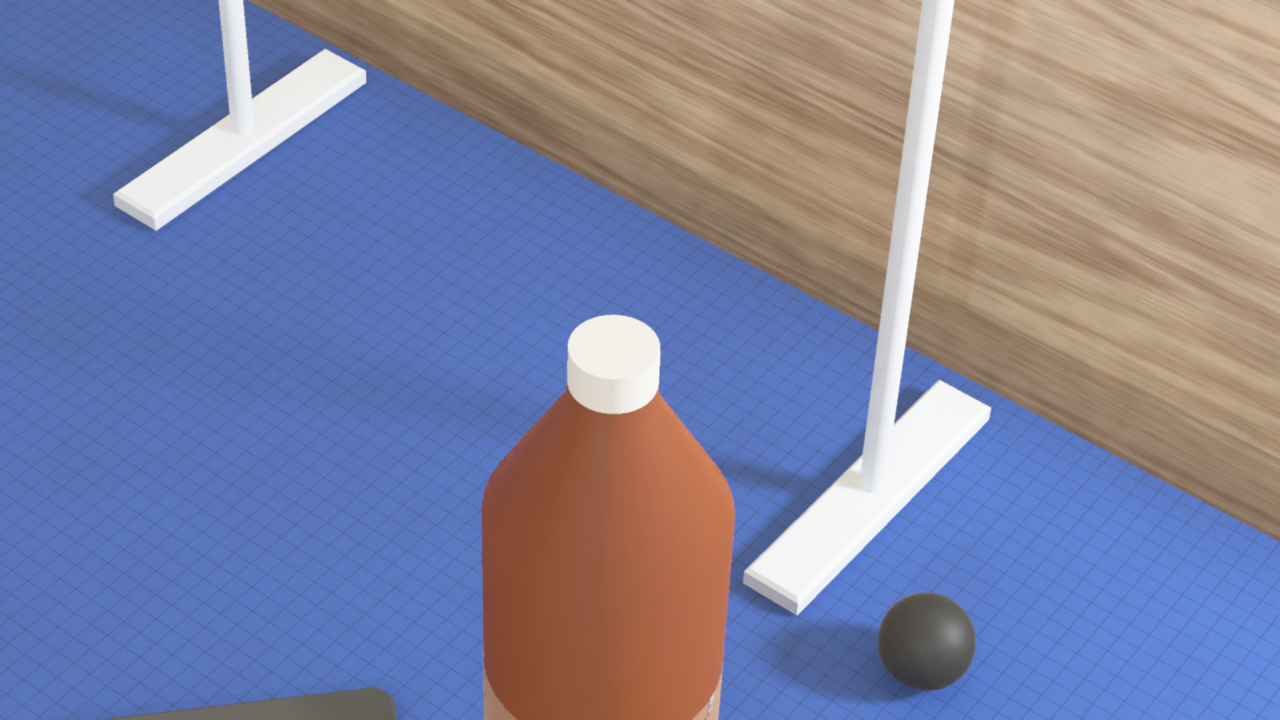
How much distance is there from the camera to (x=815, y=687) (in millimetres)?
1157

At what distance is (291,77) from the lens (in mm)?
1432

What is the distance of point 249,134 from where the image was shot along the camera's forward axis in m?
1.396

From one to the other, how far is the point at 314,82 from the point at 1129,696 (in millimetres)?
562

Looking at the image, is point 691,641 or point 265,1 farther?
point 265,1

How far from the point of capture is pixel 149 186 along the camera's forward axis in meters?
1.364

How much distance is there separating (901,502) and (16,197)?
0.493 metres

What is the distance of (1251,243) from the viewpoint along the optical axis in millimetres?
1257

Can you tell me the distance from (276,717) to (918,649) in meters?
0.276

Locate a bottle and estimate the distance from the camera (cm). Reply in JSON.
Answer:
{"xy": [606, 550], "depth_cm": 87.6}

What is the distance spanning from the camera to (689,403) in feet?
4.199

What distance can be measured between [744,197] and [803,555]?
0.326 metres

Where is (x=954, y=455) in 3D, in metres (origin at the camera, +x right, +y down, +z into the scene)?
(0.150, 0.046, 1.261)

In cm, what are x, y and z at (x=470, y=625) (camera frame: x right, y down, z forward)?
(-7.6, 11.8, 117.6)

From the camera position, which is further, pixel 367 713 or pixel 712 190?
pixel 712 190

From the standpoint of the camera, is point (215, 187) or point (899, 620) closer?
point (899, 620)

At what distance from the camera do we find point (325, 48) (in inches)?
57.89

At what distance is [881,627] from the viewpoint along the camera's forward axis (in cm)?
114.6
